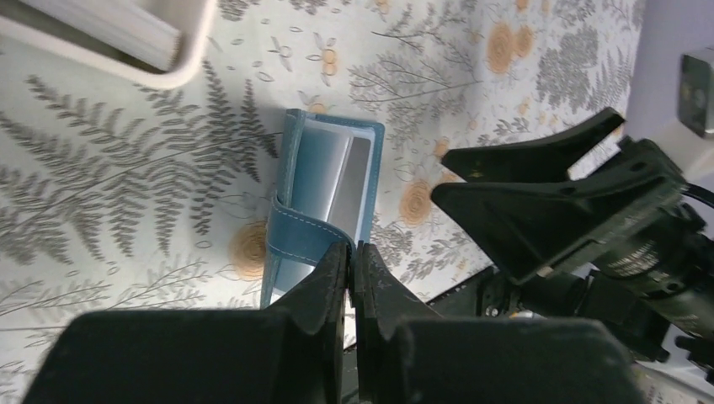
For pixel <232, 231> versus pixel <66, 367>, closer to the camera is pixel <66, 367>.
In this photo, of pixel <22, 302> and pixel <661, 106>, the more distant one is pixel <661, 106>.
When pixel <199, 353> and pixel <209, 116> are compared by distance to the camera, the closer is pixel <199, 353>.
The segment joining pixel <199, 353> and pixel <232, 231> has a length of 20.4 cm.
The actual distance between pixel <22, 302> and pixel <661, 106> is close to 76.8 cm.
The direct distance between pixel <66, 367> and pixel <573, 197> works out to 21.7 cm.
